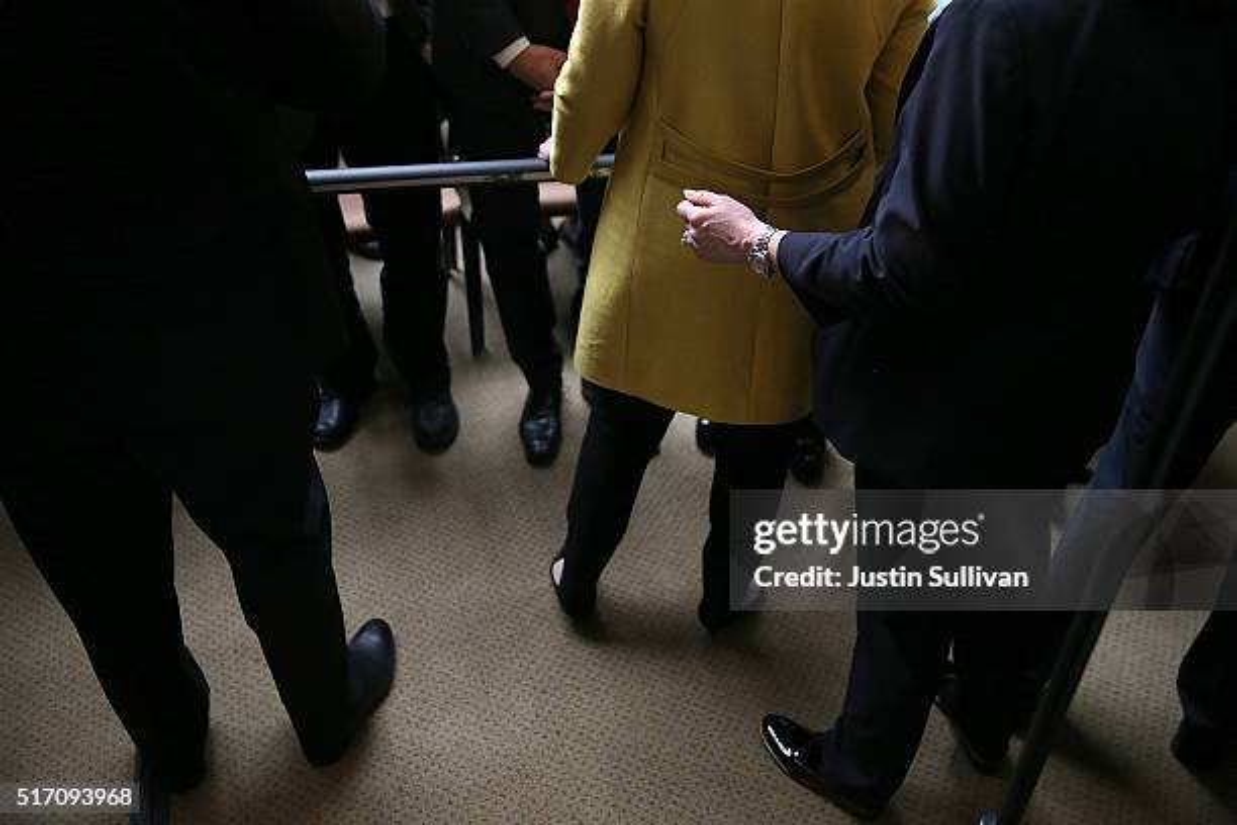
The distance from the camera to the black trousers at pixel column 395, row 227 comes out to 2.8 m.
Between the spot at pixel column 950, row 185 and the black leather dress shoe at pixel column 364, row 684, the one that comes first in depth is the spot at pixel column 950, row 185.
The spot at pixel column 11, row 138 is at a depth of 1.6 m.
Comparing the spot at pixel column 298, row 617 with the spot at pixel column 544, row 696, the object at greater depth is the spot at pixel column 544, row 696.
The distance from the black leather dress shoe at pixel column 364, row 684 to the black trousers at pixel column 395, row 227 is 0.9 m.
